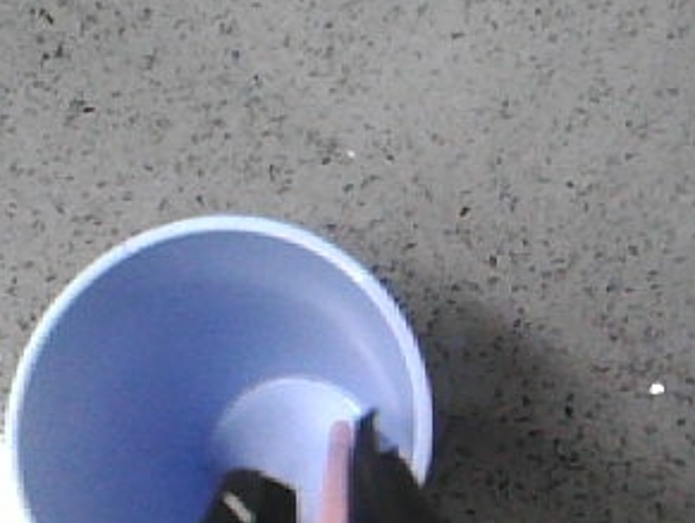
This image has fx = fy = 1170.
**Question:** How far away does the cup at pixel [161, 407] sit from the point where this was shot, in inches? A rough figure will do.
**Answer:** 11 in

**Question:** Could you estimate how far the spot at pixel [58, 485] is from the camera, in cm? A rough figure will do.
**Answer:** 22 cm

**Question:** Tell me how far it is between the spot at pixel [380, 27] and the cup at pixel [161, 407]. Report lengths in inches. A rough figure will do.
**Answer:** 5 in

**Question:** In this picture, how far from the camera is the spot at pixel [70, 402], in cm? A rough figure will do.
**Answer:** 23 cm

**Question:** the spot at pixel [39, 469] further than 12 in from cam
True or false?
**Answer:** false

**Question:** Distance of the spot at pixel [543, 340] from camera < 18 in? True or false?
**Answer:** true

